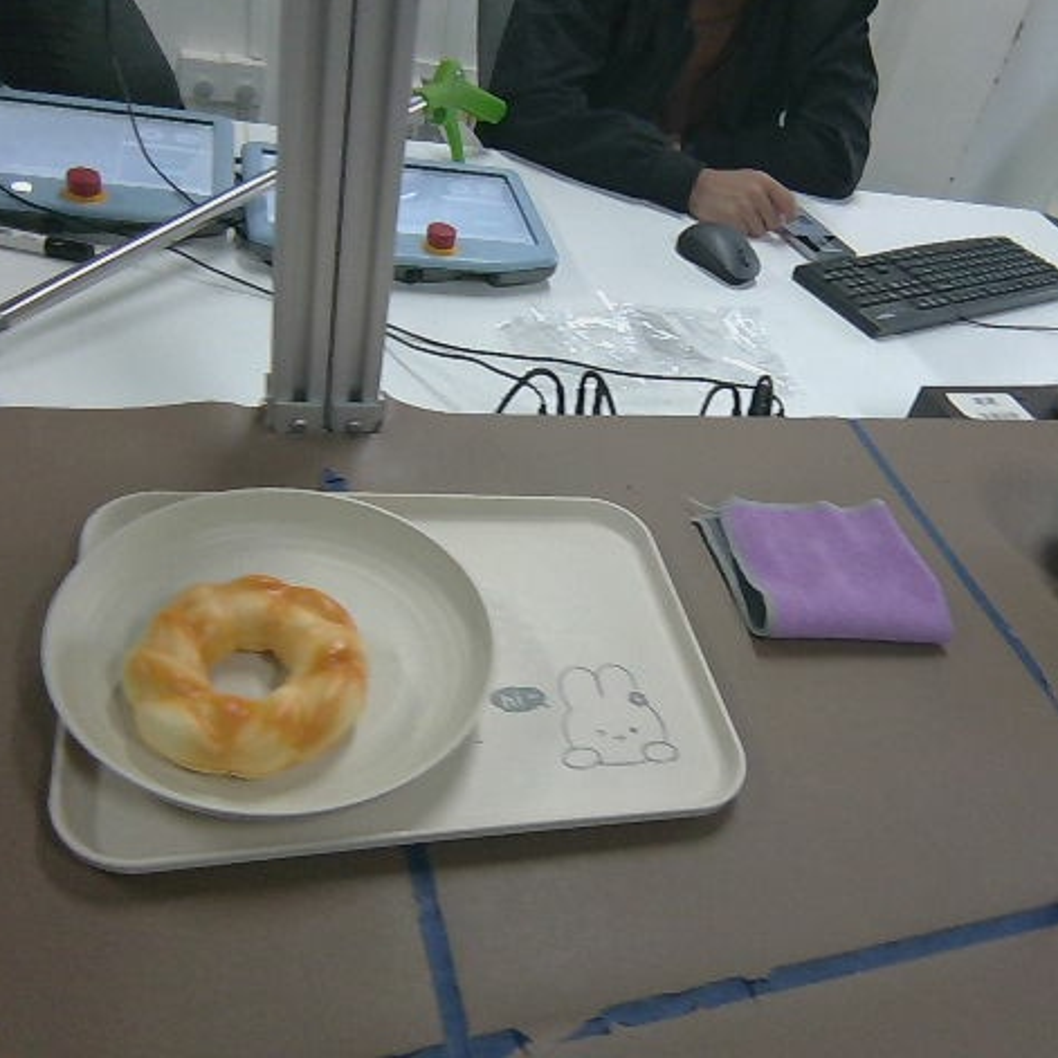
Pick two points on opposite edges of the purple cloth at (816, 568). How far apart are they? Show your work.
True span ≈ 13.5 cm
Opposite edges: (720, 565), (931, 573)
Span in the image = √((931 - 720)² + (573 - 565)²) = 211 px
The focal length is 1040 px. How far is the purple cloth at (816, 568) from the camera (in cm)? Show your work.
Depth = focal length × true span / span in the image = 1040 × 13.5 / 211 = 66.5 cm
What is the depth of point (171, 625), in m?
0.462
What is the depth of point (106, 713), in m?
0.445
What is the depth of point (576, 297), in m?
1.070
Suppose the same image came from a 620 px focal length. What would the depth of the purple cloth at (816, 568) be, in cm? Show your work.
Depth = focal length × true span / span in the image = 620 × 13.5 / 211 = 39.7 cm
